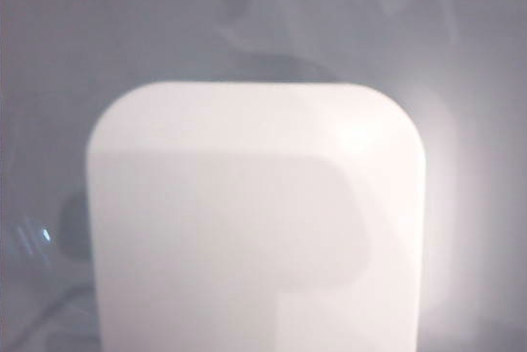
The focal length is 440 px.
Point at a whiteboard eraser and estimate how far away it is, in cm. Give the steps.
Pixel: (258, 266)
Opposite edges: (94, 261), (421, 261)
Apparent size = 421 − 94 = 327 px
True size ≈ 6.4 cm
Depth = focal length × true size ÷ apparent size = 440 × 6.4 ÷ 327 = 8.6 cm
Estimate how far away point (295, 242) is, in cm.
8.6
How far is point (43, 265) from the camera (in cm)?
18.6
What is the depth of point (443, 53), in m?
0.183
